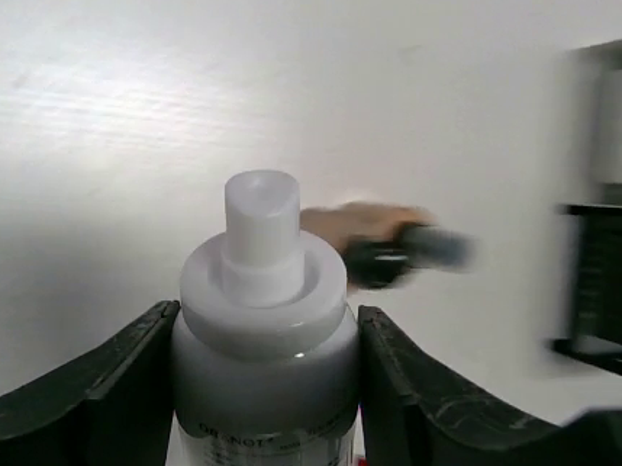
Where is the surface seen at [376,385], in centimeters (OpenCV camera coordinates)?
(1.2, 2.8, 10.5)

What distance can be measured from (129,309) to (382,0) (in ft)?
0.702

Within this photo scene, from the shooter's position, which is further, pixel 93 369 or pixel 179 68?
pixel 179 68

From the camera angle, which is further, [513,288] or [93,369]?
[513,288]

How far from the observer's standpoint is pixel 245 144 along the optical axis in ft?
0.976

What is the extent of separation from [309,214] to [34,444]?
25.5 centimetres

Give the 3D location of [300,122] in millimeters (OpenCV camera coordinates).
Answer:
(-6, -59, 308)

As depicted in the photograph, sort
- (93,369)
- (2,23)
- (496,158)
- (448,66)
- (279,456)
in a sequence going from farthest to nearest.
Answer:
(496,158), (448,66), (2,23), (279,456), (93,369)

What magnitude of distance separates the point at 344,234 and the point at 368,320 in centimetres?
13.9

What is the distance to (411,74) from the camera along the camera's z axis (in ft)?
1.087

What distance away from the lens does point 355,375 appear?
0.403 feet

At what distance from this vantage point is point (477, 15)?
344 mm

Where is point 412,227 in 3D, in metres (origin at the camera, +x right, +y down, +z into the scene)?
(0.047, -0.003, 0.267)

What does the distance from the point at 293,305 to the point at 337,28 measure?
23.7 cm

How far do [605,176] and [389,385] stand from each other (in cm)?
37.3

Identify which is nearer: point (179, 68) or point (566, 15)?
point (179, 68)

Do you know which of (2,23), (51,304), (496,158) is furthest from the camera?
(496,158)

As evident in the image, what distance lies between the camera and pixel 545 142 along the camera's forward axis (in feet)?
1.242

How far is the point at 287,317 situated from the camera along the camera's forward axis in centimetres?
10.6

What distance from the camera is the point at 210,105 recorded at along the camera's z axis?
28.8cm

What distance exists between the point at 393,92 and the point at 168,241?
0.151 meters

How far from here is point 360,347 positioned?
12.4 cm

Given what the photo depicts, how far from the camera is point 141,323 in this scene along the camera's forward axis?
0.413ft
